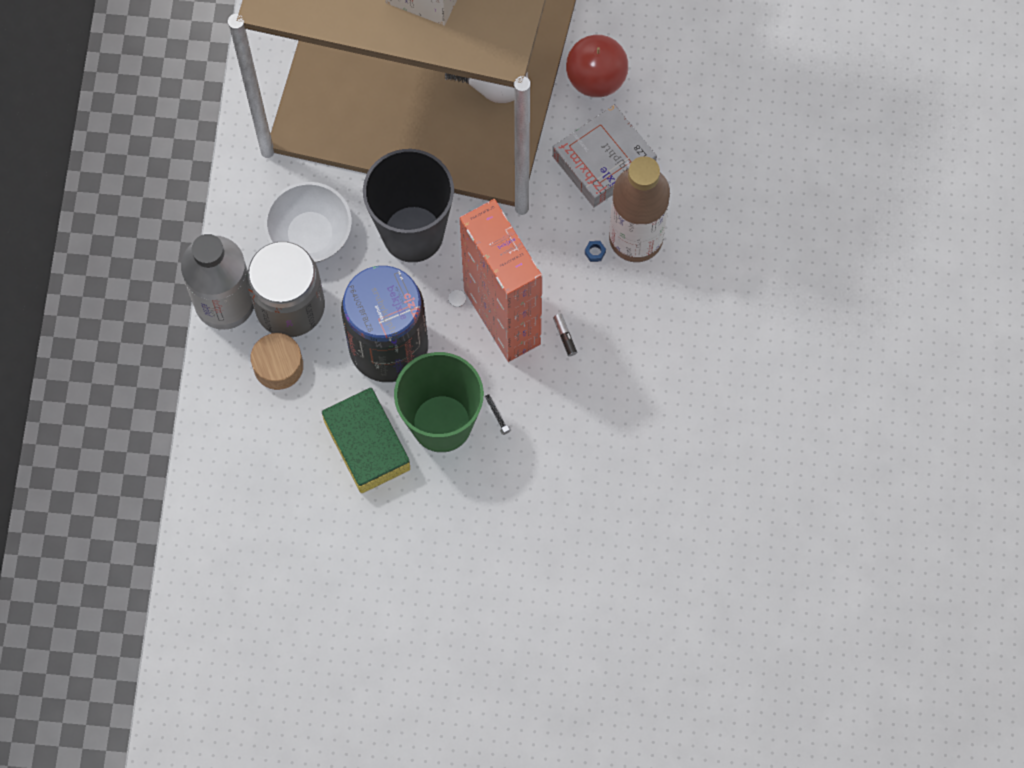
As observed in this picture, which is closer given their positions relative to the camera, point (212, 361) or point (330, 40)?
point (330, 40)

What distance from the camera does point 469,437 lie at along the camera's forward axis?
7.746ft

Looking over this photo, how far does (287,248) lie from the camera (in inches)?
91.45

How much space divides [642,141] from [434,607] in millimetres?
526

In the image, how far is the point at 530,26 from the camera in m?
2.18

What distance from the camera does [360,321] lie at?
2261 mm

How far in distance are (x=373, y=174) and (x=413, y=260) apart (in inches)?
4.53

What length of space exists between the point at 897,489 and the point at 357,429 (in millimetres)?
535

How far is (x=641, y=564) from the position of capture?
2.32 m

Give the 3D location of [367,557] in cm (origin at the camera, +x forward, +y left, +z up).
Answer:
(232.2, 14.1, -16.9)

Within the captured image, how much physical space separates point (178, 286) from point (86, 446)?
0.25 meters

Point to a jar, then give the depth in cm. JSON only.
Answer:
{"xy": [285, 289], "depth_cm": 230.9}

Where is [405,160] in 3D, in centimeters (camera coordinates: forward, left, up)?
(235.3, 10.5, 22.1)

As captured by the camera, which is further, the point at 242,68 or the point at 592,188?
the point at 592,188

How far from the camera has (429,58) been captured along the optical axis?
217.3 cm

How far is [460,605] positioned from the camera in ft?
7.57

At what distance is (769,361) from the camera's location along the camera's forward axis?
2.39 meters

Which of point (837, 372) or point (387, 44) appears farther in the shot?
point (837, 372)

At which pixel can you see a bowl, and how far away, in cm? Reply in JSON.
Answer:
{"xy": [309, 219], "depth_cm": 243.2}
